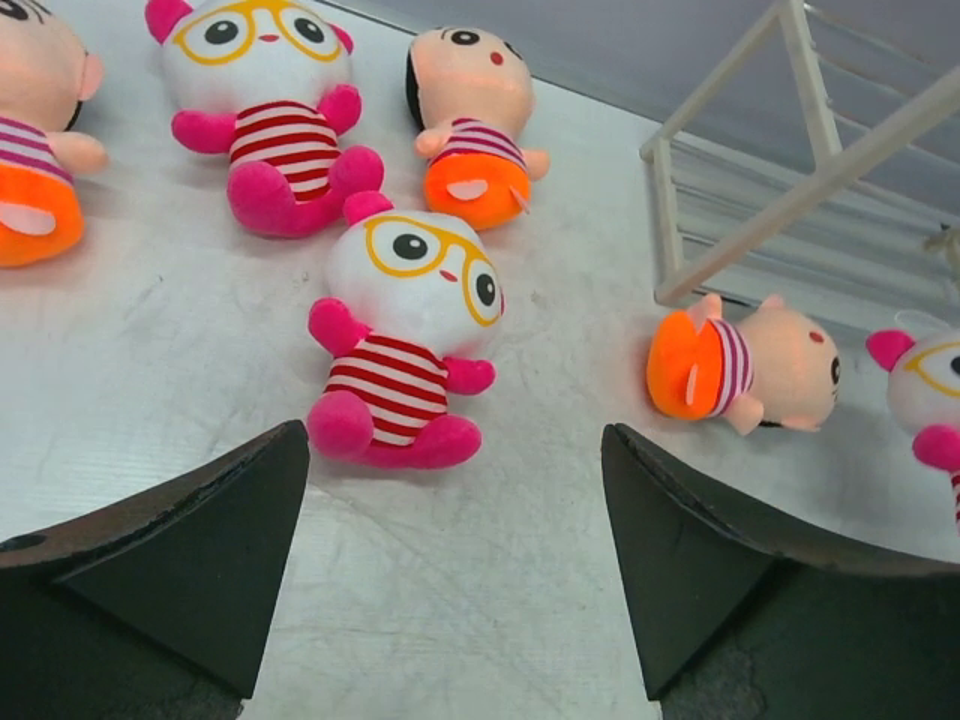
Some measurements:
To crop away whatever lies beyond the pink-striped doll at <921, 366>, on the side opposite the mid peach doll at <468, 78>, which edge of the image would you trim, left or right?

right

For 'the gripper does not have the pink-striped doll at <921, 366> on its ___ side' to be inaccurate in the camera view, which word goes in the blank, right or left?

right

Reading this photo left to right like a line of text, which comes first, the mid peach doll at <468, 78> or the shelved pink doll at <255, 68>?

the shelved pink doll

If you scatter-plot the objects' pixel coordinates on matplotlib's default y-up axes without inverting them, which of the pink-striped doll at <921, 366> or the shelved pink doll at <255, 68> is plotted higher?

the pink-striped doll

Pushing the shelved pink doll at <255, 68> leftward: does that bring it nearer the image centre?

no

